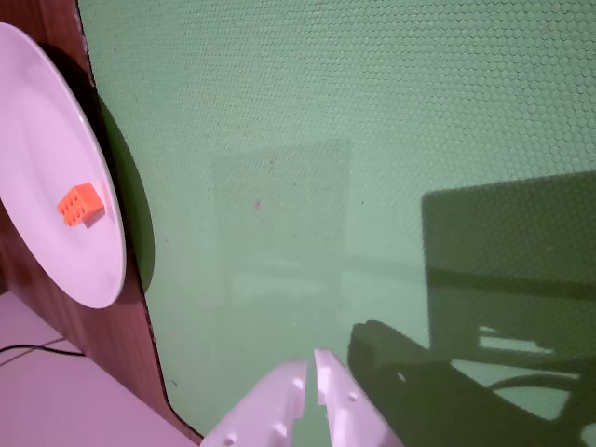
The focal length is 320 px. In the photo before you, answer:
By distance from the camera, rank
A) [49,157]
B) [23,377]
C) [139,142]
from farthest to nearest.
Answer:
[23,377]
[49,157]
[139,142]

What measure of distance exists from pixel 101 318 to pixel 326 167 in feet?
0.949

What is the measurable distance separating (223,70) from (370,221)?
8.3cm

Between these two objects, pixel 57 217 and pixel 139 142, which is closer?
pixel 139 142

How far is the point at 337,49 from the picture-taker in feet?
0.328

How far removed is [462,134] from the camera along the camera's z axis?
88 millimetres

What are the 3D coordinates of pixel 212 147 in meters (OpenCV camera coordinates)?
(-0.027, -0.044, 0.146)

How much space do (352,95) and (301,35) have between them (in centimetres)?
2.6

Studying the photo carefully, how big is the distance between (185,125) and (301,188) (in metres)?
0.068

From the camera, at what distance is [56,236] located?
27.5cm

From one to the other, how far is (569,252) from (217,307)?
154 millimetres

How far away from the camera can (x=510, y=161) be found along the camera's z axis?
0.083 metres

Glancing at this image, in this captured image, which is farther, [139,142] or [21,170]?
[21,170]

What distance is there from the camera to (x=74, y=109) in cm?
16.9

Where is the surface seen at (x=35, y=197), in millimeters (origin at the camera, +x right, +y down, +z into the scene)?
(-201, -40, 276)

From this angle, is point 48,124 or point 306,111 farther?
point 48,124

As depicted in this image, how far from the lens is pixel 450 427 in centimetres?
12.1

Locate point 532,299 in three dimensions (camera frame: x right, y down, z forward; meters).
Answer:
(0.073, 0.015, 0.091)

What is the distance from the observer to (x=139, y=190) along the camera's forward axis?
0.639 feet

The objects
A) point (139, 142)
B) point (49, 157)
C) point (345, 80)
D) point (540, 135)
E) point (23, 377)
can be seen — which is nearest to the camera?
point (540, 135)

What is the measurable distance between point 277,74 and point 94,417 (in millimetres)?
377

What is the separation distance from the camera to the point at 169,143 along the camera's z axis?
16.3 cm

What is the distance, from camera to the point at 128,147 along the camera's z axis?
186 millimetres
